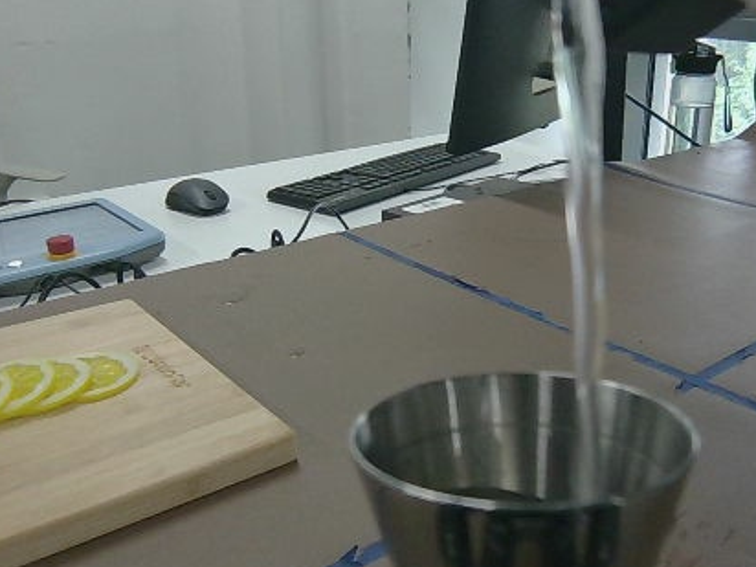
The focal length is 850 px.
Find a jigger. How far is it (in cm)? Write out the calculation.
Position in the image: (522, 555)
Opposite edges: (386, 542), (661, 542)
Size in pixels = 661 - 386 = 275 px
Actual size ~ 3.5 cm
Depth = focal length * actual size / size in pixels = 850 * 3.5 / 275 = 10.8 cm
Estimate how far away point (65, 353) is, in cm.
53.1
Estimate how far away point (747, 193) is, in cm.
97.9
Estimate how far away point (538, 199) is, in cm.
94.3
